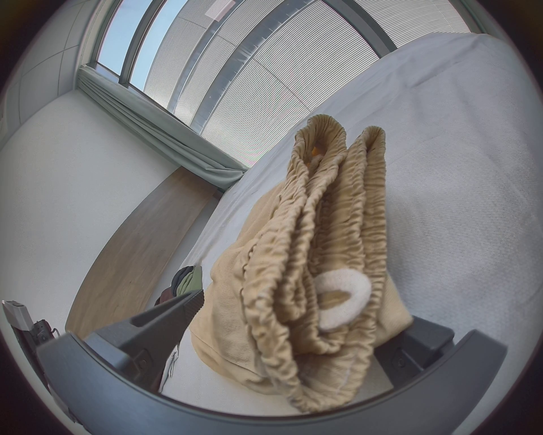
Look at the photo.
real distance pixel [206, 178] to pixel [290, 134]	73.6 centimeters
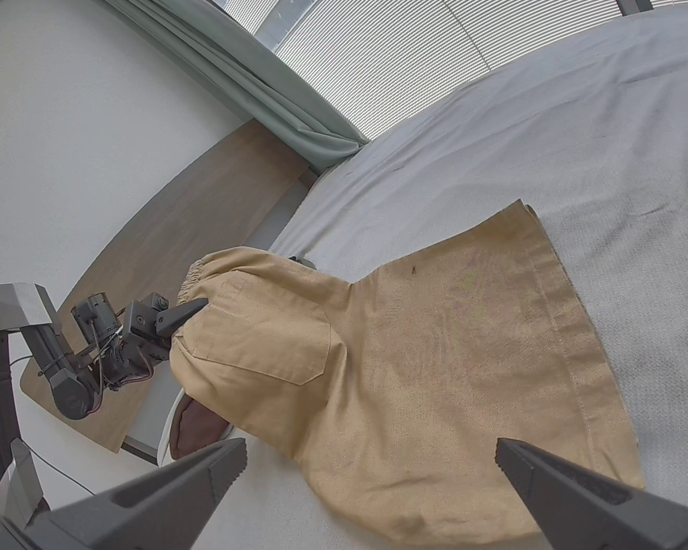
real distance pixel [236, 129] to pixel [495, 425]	148.2 centimeters
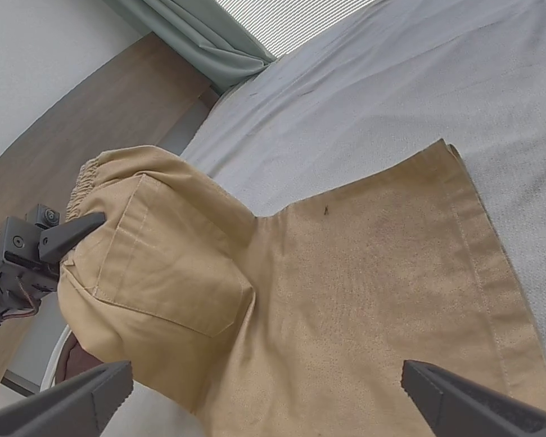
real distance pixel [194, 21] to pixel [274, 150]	97.3 centimeters
